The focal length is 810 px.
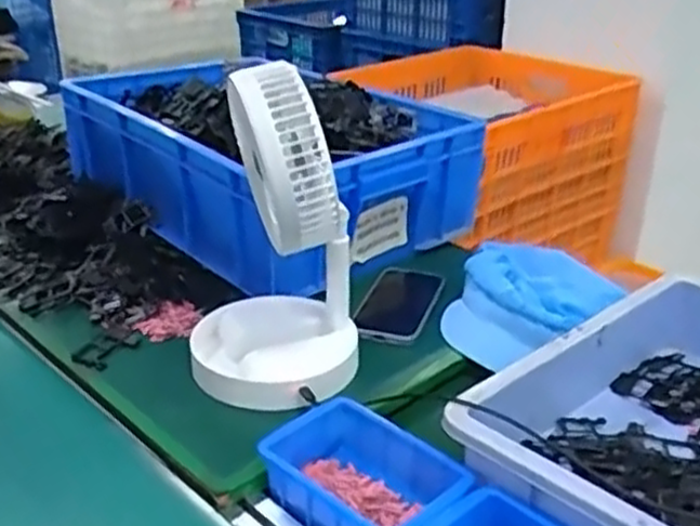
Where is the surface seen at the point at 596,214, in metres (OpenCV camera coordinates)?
(0.479, -0.093, 1.582)

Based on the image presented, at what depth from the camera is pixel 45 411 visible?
881 millimetres

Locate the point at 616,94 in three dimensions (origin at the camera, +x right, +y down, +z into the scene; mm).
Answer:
(489, -309, 1502)

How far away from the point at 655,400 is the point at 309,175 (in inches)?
14.96

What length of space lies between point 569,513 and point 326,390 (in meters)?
0.253

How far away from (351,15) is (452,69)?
396 millimetres

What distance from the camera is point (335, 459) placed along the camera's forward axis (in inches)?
26.81

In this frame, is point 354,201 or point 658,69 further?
point 658,69

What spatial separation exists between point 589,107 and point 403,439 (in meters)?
1.009

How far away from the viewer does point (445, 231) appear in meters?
0.986

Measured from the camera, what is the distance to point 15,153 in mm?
1199

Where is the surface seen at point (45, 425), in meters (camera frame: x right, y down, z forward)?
(-0.337, 0.181, 0.885)

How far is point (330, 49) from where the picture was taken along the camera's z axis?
2.112m

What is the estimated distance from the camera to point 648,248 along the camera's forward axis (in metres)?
2.008

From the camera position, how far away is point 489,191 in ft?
4.454

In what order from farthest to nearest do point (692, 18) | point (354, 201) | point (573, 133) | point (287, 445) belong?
1. point (692, 18)
2. point (573, 133)
3. point (354, 201)
4. point (287, 445)

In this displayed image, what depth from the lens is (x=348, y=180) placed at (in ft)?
2.773

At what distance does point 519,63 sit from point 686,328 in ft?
3.394

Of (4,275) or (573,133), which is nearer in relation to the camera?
(4,275)

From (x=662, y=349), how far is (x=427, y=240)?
30.1cm

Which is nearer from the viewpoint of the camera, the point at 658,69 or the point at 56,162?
the point at 56,162

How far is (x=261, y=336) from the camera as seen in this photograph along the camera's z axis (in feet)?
2.654

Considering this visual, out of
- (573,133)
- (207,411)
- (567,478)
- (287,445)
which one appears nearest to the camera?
(567,478)
